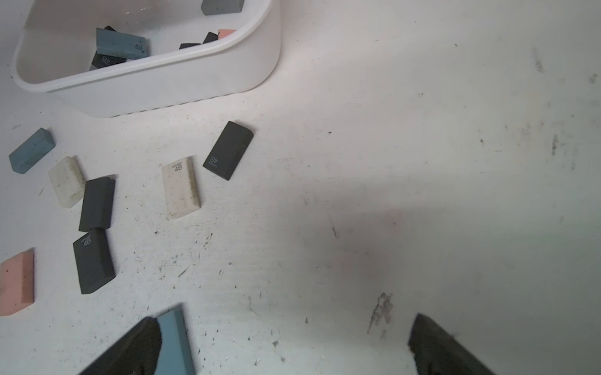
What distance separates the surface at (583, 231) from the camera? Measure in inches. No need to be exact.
approx. 7 inches
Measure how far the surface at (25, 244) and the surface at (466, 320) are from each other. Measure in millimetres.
approx. 376 millimetres
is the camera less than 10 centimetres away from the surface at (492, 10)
no
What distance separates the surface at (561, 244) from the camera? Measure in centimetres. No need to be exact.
approx. 17 centimetres
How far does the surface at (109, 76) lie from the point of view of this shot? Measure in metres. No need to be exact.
approx. 0.19 metres
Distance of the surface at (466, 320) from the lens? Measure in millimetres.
approx. 164 millimetres
